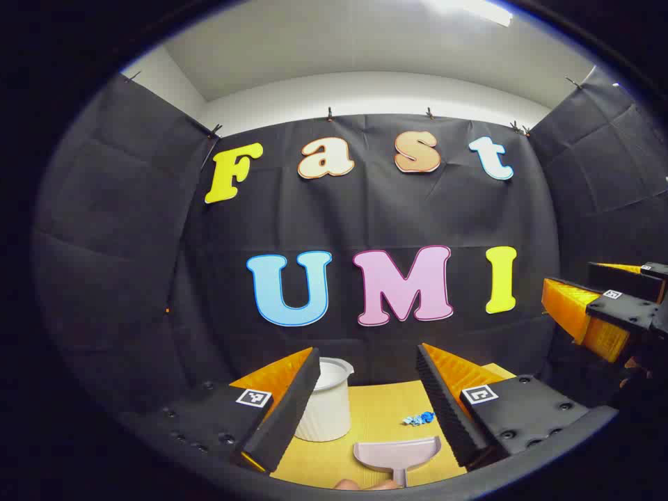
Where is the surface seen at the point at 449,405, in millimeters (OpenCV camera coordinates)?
(44, 72, 60)

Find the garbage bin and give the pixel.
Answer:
[330, 404]

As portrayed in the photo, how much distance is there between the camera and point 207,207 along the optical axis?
32.84 inches

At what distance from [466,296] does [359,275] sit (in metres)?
0.38

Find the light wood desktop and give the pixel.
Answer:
[376, 417]

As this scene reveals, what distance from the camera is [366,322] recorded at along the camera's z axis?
681 mm

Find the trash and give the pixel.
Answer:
(419,418)

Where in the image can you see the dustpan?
(399, 452)

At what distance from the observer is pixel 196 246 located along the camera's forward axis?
818 mm

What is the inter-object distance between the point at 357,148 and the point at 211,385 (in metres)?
0.89

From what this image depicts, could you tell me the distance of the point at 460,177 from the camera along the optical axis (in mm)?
712

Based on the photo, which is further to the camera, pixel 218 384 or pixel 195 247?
pixel 195 247

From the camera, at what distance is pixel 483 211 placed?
2.238ft

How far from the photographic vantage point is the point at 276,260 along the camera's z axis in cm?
76.2

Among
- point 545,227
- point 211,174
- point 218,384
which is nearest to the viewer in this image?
point 218,384

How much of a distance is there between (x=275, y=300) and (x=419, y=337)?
20.33 inches

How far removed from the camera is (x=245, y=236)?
0.79m

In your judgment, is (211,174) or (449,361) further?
(211,174)

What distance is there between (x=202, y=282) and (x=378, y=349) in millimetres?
735

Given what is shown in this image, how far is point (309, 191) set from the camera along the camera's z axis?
78.1 centimetres

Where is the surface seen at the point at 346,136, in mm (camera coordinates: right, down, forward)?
(35, -528, 796)
